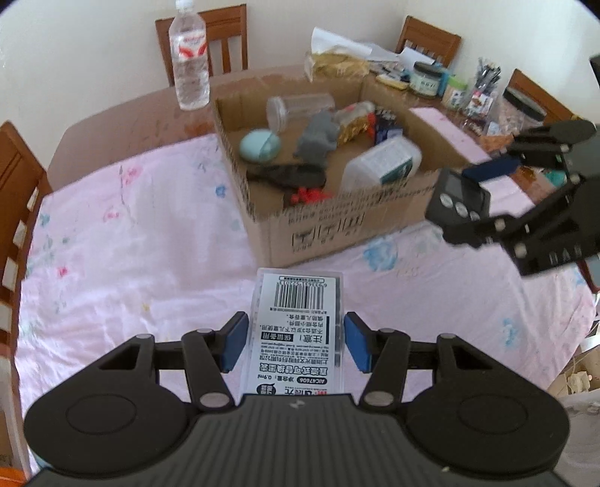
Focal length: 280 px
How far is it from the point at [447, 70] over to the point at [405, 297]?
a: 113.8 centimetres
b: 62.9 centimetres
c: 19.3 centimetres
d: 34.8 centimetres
b
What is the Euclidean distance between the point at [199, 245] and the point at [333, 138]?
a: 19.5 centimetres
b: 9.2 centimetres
a
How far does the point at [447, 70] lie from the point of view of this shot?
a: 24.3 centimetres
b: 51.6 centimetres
b
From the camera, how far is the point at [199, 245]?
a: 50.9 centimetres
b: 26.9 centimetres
b
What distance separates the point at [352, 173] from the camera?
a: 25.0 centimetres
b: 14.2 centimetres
a
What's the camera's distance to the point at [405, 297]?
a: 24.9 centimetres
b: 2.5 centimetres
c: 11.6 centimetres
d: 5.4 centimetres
a
